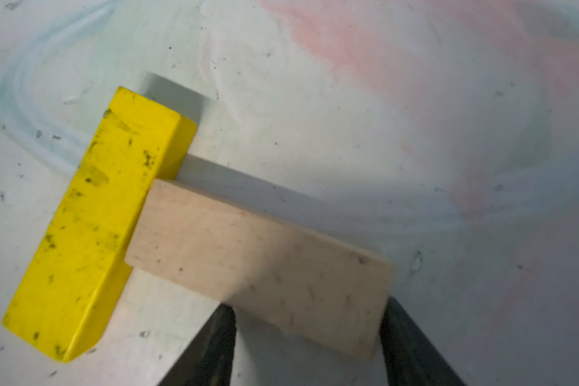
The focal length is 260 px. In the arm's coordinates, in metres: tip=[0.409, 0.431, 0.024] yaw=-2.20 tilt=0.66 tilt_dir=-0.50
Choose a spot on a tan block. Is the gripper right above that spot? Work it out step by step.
Tan block: pixel (259, 266)
Spot straight below the gripper: (301, 309)
Offset right in the picture ≈ -0.013 m
Offset up in the picture ≈ 0.016 m
Picture right, in the arm's axes = (cos(yaw), sin(yaw)) = (cos(-2.20), sin(-2.20)) = (-0.589, -0.808)
Picture up, in the arm's axes = (-sin(yaw), cos(yaw)) = (0.808, -0.589)
Move = offset right · picture right + offset up · picture up = -0.013 · (-0.589, -0.808) + 0.016 · (0.808, -0.589) = (0.021, 0.001) m
Target = tip + move = (0.409, 0.431) + (0.021, 0.001) = (0.430, 0.432) m
Distance to move = √(0.021² + 0.001²) = 0.021 m
Lined up (within 0.02 m)? 0.021 ≥ 0.02, so no
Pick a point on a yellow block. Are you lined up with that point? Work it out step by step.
Yellow block: pixel (96, 226)
Spot straight below the gripper: (301, 309)
Offset right in the picture ≈ -0.077 m
Offset up in the picture ≈ 0.027 m
Picture right, in the arm's axes = (cos(yaw), sin(yaw)) = (cos(-2.20), sin(-2.20)) = (-0.589, -0.808)
Picture up, in the arm's axes = (-sin(yaw), cos(yaw)) = (0.808, -0.589)
Move = offset right · picture right + offset up · picture up = -0.077 · (-0.589, -0.808) + 0.027 · (0.808, -0.589) = (0.067, 0.046) m
Target = tip + move = (0.409, 0.431) + (0.067, 0.046) = (0.476, 0.477) m
Distance to move = √(0.067² + 0.046²) = 0.081 m
Lined up (within 0.02 m)? 0.081 ≥ 0.02, so no
